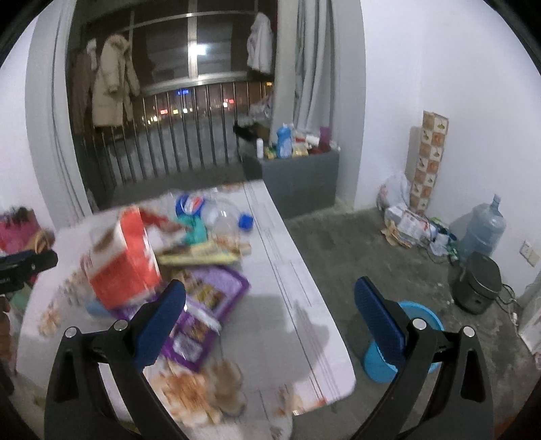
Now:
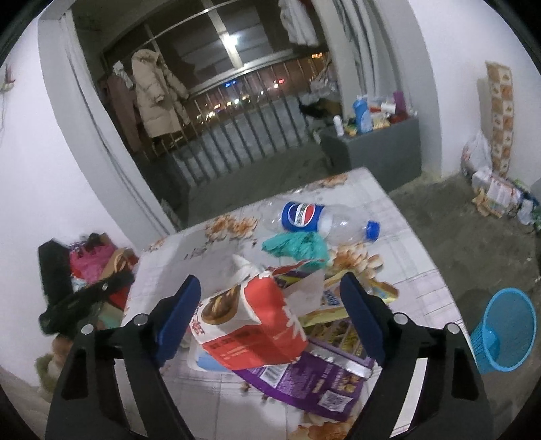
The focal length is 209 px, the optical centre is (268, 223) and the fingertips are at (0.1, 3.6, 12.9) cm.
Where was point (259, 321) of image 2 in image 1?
[126, 247]
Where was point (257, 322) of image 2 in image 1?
[125, 248]
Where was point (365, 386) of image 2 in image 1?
[216, 341]
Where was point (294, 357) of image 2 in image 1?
[148, 286]
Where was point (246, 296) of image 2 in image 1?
[121, 225]
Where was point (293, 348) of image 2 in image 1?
[148, 275]
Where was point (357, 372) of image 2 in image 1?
[206, 323]
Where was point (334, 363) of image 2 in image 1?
[188, 311]
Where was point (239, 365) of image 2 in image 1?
[113, 300]
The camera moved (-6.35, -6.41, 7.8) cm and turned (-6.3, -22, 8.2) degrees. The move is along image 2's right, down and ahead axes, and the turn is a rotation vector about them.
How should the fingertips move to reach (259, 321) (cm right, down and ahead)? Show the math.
Same point in image 1: (126, 247)
Lens distortion: significant, but it mostly cancels in the depth
With the camera's turn undone = (126, 247) rotated by (6.3, 22, -8.2) degrees = (226, 233)
Disparity in y = 233 − 321 = -88 px
Pixels from centre = 233 − 223 = 10 px
Depth = (focal length × move down − pixels from centre × move ahead) / disparity = (209 × (-6.41) − 10 × 7.8) / (-88) = (-1339.69 − 78) / (-88) = -1417.69 / (-88) = 16.1 cm
Right of the camera ≈ -0.7 cm
Down from the camera ≈ 8.1 cm
Offset = (right, down, depth) − fingertips = (-0.7, 8.1, 16.1) − (0.1, 3.6, 12.9) = (-0.8, 4.5, 3.2) cm
If I closed now, would that point be between the fingertips? no
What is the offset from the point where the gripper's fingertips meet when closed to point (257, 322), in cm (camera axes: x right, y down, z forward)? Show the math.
Same point in image 1: (125, 248)
Lens distortion: significant, but it mostly cancels in the depth
With the camera's turn undone = (125, 248) rotated by (6.3, 22, -8.2) degrees = (225, 234)
Disparity in y = 234 − 322 = -88 px
Pixels from centre = 234 − 223 = 11 px
Depth = (focal length × move down − pixels from centre × move ahead) / disparity = (209 × (-6.41) − 11 × 7.8) / (-88) = (-1339.69 − 85.8) / (-88) = -1425.49 / (-88) = 16.2 cm
Right of the camera ≈ -0.9 cm
Down from the camera ≈ 8.2 cm
Offset = (right, down, depth) − fingertips = (-0.9, 8.2, 16.2) − (0.1, 3.6, 12.9) = (-1.0, 4.6, 3.3) cm
If I closed now, would that point be between the fingertips? no
